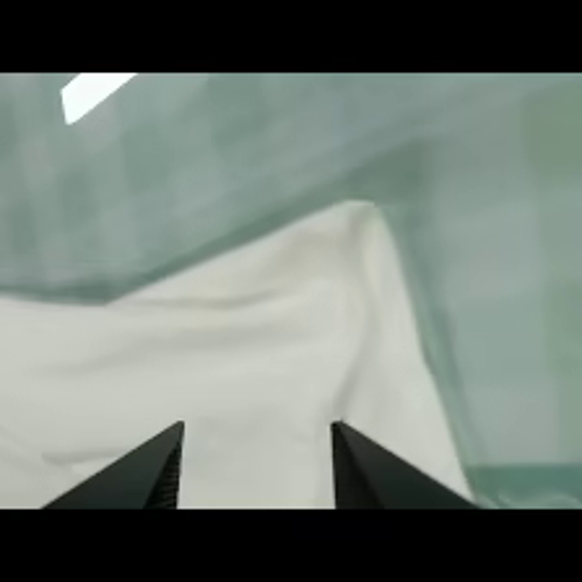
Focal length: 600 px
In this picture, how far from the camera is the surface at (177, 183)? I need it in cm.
36.8 cm
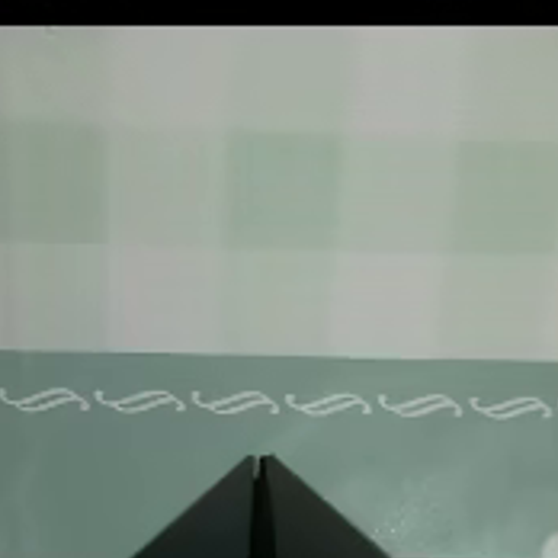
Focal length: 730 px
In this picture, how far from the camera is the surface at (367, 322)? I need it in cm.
29.2 cm
